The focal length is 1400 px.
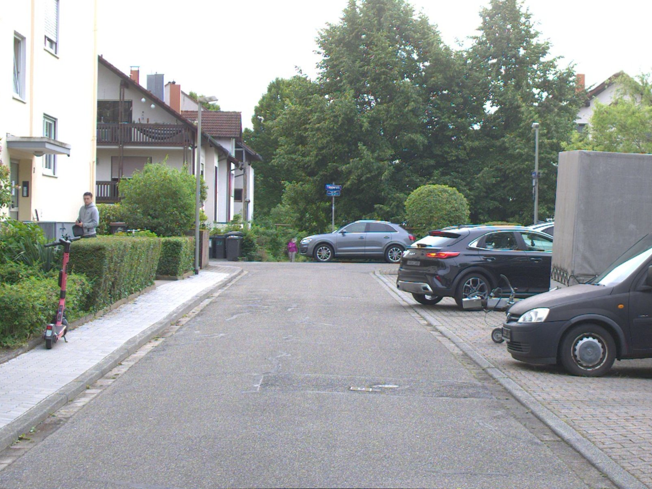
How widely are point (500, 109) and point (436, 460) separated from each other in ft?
166

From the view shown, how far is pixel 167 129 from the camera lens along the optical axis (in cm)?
6767

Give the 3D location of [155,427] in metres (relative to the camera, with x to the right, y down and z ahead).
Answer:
(-1.27, 1.35, 10.36)

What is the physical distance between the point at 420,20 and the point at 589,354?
1715 inches

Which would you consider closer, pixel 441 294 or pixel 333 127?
pixel 441 294

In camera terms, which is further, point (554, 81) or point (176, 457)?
point (554, 81)

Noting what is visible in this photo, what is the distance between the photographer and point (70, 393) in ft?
39.1

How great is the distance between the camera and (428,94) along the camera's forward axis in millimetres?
53657

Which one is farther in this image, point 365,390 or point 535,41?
point 535,41

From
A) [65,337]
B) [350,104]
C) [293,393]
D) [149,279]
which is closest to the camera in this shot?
[293,393]

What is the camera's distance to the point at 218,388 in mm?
12641

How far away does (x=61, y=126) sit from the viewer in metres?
32.7

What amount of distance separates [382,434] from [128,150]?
59797mm

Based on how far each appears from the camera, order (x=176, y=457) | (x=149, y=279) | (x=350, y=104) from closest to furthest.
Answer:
(x=176, y=457), (x=149, y=279), (x=350, y=104)

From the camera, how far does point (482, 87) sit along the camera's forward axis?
5539 cm

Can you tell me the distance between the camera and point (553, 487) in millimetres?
8096

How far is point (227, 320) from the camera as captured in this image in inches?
831

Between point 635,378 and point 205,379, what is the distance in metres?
4.55

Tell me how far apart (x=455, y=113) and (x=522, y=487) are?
47.8 metres

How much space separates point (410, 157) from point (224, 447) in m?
50.3

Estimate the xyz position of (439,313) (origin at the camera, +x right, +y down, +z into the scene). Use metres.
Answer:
(1.93, 1.15, 23.60)

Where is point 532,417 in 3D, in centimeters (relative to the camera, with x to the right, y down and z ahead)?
(169, 140, 1139)

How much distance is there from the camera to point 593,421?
1090cm
